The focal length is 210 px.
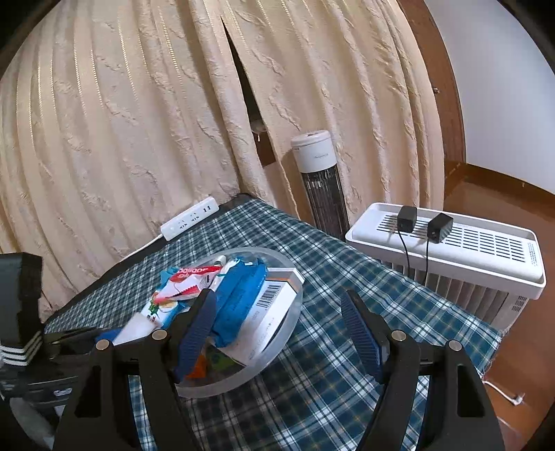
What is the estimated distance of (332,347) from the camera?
175mm

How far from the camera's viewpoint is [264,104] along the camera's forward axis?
55.9 cm

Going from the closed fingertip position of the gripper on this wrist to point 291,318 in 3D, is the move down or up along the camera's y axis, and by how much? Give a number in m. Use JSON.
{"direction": "down", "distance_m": 0.039}

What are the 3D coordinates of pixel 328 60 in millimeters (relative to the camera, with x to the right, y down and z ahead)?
(176, -599, 540)

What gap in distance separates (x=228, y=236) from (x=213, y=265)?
16.5cm

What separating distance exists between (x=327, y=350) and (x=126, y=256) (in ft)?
2.13

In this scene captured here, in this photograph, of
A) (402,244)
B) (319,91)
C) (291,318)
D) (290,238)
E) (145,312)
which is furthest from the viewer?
(319,91)

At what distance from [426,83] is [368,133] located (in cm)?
54.1

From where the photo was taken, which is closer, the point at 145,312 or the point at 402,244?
the point at 145,312

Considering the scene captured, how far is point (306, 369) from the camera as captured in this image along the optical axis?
6.49 inches

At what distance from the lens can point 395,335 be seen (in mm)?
70

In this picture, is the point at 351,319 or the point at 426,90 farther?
the point at 426,90

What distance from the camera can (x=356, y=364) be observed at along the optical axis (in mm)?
152

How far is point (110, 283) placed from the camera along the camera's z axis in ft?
1.56

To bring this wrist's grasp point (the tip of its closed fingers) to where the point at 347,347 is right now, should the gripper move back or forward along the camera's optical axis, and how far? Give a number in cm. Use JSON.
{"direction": "forward", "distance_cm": 4.0}

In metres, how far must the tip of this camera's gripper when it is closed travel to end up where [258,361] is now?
0.07

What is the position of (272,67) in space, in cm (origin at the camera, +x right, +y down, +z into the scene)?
(-1.7, -52.2, 51.6)

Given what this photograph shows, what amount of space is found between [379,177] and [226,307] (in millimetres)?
798

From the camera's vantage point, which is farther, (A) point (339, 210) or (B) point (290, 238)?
(A) point (339, 210)

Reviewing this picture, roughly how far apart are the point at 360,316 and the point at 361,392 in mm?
105

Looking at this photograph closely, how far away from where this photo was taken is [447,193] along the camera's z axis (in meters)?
1.47

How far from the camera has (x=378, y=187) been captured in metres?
0.79

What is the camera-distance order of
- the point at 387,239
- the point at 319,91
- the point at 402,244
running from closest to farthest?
the point at 402,244, the point at 387,239, the point at 319,91

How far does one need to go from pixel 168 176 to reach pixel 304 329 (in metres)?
0.54

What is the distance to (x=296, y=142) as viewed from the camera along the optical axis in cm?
54.3

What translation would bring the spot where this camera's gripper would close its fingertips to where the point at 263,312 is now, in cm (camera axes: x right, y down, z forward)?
(-1.4, 3.0, 4.8)

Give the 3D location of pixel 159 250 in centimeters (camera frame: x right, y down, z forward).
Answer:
(-32.7, 4.3, 52.6)
